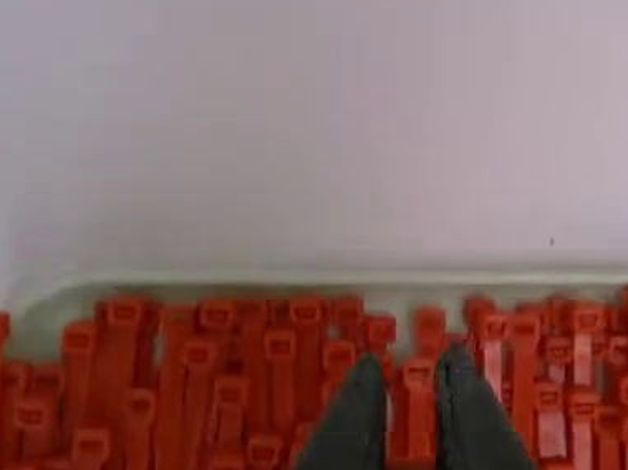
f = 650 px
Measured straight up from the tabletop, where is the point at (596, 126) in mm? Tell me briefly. Its height is 0mm.
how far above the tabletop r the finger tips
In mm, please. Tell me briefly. The drop is 107mm.
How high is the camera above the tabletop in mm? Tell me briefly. It's 206mm up.
